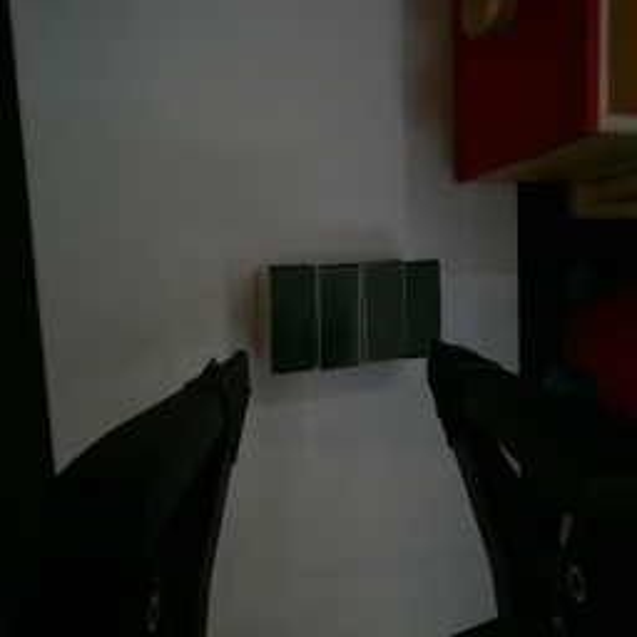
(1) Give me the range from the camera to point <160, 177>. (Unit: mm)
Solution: Roughly 201 millimeters.
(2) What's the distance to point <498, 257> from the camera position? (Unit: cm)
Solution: Roughly 25.6 centimeters.
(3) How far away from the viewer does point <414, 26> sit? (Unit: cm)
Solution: Roughly 23.5 centimeters.
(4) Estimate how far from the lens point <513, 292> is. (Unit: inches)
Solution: Roughly 10.3 inches.
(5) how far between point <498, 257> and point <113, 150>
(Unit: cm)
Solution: Roughly 23.4 centimeters.
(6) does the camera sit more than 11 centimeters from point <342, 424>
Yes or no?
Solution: Yes.
